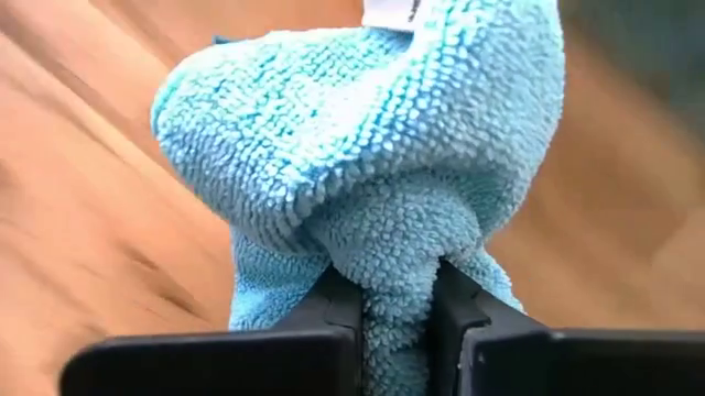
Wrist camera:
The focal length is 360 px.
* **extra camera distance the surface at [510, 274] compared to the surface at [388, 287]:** 11.5 cm
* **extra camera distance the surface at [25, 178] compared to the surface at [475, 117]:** 12.1 cm
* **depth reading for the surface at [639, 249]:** 19.2 cm
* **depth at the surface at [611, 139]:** 18.9 cm
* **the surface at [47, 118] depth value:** 19.5 cm
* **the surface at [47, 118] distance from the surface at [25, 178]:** 3.6 cm
